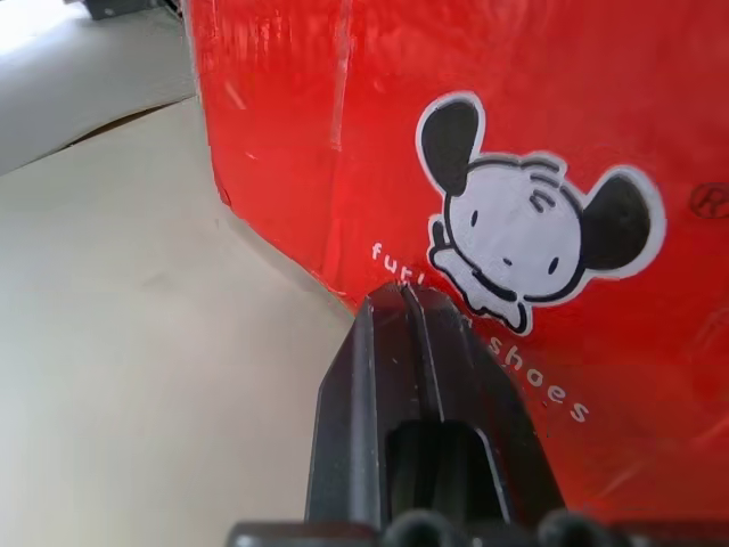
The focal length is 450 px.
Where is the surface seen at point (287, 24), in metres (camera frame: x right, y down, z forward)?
(-0.017, -0.055, 0.096)

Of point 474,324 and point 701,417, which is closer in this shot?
point 701,417

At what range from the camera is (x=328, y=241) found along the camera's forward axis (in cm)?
12.2

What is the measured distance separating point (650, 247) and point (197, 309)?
0.431ft

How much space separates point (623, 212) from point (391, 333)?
0.04 meters

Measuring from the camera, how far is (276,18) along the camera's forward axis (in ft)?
0.32

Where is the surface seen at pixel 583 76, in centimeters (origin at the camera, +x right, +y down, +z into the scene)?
(3.1, -2.8, 6.2)

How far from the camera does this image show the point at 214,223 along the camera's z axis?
0.18 metres

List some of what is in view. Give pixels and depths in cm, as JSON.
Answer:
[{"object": "red side wall", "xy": [343, 149], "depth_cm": 10.0}]

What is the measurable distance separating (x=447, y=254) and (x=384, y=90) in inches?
1.33

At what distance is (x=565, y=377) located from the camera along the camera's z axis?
0.271 ft

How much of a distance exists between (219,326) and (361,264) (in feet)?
0.19

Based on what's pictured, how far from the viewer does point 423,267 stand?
3.80 inches

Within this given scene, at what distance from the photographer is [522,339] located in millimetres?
86

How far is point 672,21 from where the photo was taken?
0.06 m

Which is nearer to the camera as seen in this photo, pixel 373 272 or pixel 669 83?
pixel 669 83

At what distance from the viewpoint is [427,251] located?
9.3 centimetres

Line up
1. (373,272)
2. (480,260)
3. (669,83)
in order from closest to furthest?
(669,83) → (480,260) → (373,272)
